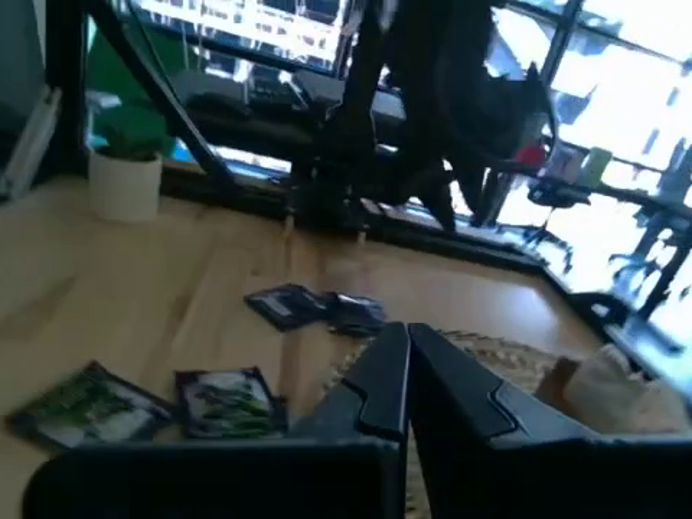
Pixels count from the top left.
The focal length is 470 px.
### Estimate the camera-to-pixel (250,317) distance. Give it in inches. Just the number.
17.5

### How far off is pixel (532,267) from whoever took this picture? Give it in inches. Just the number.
29.9

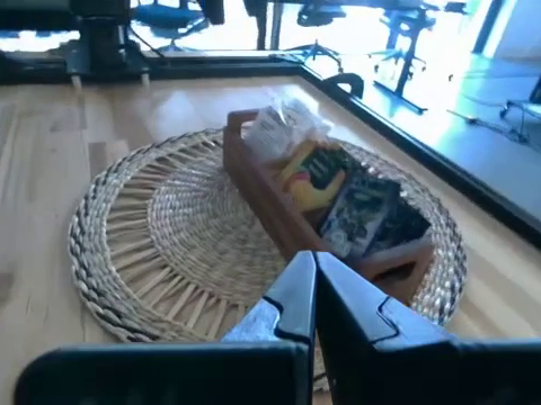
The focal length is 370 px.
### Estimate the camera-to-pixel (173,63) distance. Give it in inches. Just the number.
27.1

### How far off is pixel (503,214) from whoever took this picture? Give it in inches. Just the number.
15.7

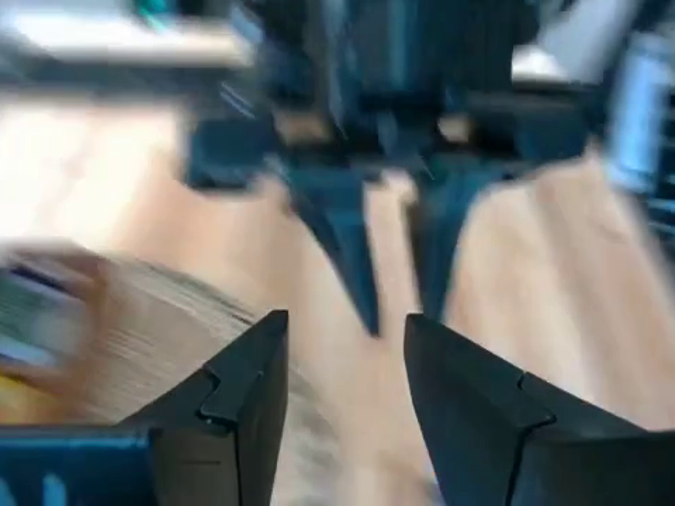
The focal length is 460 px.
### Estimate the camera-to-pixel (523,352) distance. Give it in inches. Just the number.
14.3

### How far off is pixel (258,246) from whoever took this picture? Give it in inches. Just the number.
16.4

